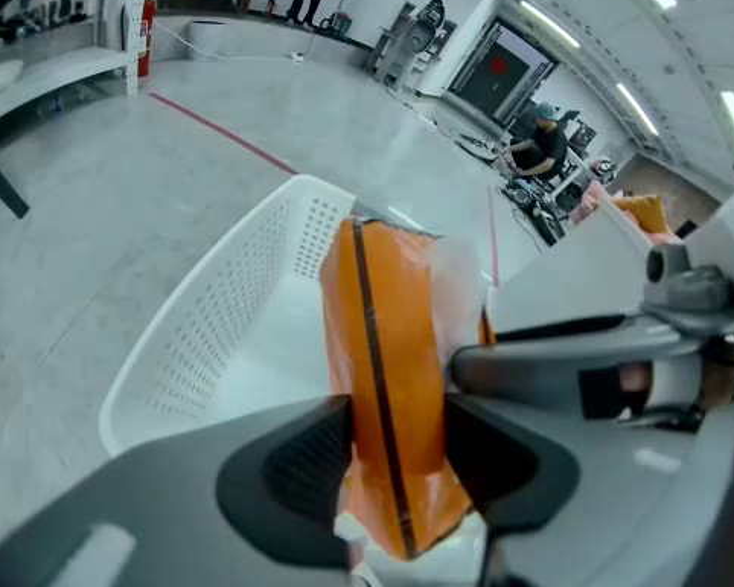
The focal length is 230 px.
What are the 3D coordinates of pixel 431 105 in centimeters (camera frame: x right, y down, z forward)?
(91.5, -286.4, 279.3)

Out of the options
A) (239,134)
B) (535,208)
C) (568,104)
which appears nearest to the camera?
(239,134)

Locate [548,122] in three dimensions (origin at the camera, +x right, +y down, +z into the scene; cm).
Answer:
(165.0, -160.2, 142.1)

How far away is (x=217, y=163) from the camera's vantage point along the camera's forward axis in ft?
1.75

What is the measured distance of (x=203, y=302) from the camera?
19.5cm

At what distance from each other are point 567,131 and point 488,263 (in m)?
3.01

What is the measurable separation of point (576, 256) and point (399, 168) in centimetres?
82.7

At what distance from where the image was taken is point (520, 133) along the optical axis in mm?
2263

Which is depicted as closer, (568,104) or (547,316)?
(547,316)

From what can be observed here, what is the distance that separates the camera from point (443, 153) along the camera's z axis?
1.42 metres

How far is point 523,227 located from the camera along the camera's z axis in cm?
127.6

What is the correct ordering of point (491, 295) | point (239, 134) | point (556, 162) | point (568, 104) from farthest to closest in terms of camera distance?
1. point (568, 104)
2. point (556, 162)
3. point (239, 134)
4. point (491, 295)

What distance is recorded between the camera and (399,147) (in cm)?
110.7

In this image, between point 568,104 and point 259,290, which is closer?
point 259,290

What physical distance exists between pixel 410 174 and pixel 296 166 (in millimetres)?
532

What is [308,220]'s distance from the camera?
342 mm

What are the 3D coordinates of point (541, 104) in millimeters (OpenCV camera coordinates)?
(1592, -1797, 1397)

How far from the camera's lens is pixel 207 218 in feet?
1.45

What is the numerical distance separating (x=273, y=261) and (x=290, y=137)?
66.3cm

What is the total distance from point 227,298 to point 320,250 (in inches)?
6.97

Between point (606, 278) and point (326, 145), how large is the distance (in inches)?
37.18

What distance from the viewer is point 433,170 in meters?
1.11

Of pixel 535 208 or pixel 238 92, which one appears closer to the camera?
pixel 238 92
